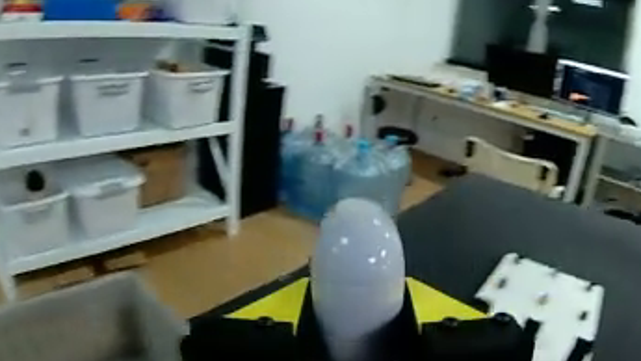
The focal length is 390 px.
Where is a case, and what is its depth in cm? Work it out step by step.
Location: (357, 272)
Endpoints: (311, 273), (404, 266)
Size in the image = √((404 - 311)² + (273 - 266)²) = 93 px
True size ≈ 2.4 cm
Distance = focal length · true size / size in the image = 390 · 2.4 / 93 = 10.1 cm
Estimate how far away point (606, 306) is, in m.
0.422
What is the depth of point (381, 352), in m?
0.092
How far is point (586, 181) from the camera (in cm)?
233.9
